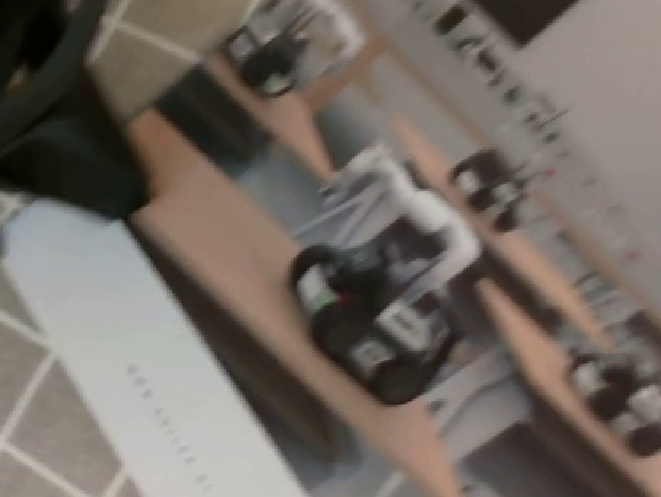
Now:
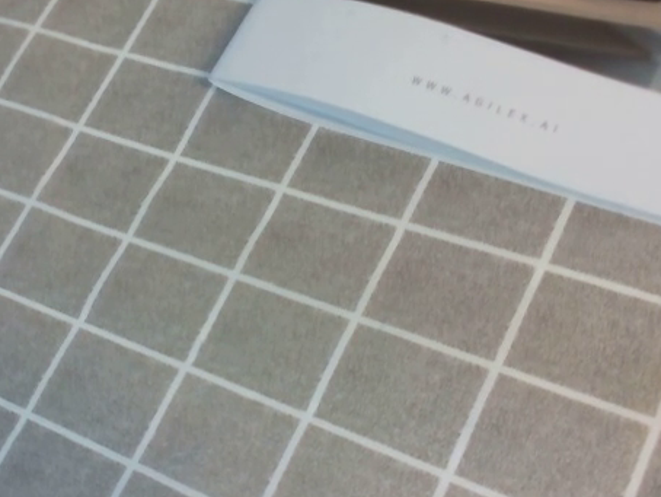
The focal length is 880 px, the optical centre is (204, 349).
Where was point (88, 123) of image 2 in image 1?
out of view
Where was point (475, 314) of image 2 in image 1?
out of view
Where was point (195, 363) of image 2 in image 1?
out of view
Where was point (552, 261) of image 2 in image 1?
out of view
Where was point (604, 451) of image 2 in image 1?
out of view
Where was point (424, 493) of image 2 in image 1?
out of view
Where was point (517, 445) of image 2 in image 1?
out of view
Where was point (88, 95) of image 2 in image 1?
out of view
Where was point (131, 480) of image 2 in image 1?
out of view
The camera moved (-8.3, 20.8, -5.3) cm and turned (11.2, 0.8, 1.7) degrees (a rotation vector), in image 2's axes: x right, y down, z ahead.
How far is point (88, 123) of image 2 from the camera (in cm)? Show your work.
Match in image 1: out of view, so can't triangulate
Depth by eye ≈ 37.0 cm
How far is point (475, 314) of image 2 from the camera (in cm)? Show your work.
Match in image 1: out of view, so can't triangulate
Depth by eye ≈ 29.8 cm
